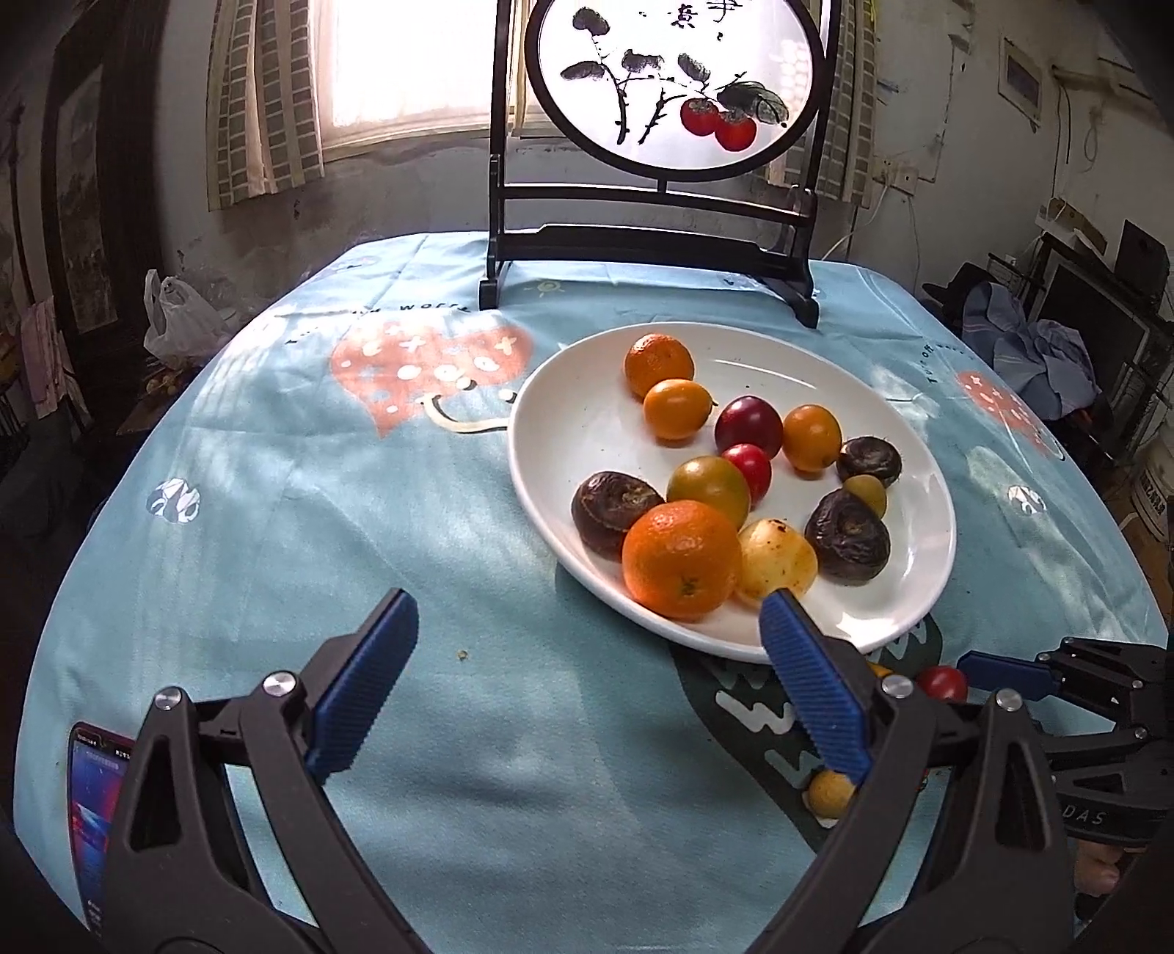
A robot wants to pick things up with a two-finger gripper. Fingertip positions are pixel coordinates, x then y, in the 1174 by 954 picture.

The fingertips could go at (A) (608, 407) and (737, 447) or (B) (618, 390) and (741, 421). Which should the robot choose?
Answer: A

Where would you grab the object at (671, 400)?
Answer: [[617, 416], [726, 438]]

